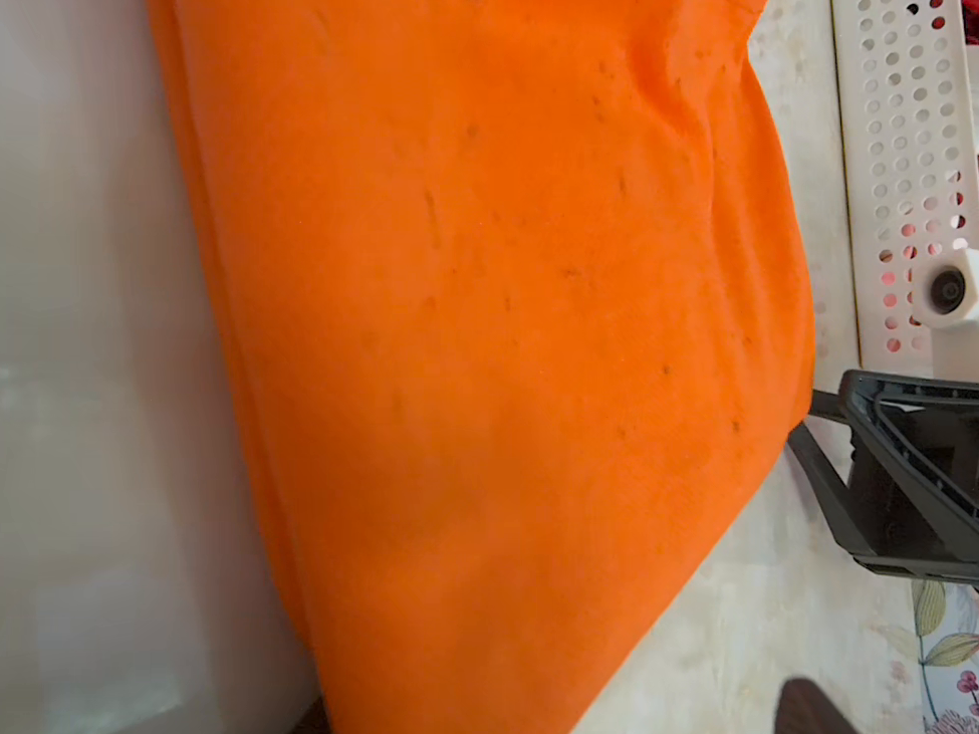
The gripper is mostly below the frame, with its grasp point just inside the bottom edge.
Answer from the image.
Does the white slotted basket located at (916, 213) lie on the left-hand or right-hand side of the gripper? right
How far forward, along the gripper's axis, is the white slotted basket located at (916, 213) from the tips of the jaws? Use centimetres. 37.3 cm
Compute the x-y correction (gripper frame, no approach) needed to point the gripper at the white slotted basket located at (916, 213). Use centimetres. 22.5 cm to the right, 4.5 cm down
